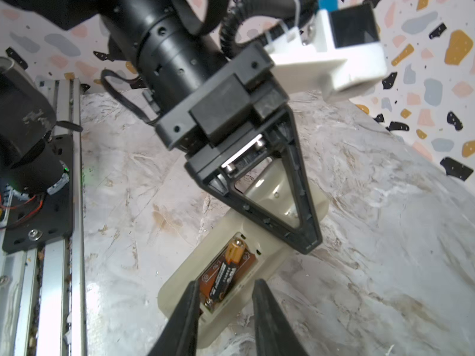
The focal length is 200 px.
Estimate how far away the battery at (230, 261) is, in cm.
12.2
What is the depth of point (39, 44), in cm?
43.0
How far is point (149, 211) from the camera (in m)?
0.306
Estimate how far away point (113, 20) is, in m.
0.126
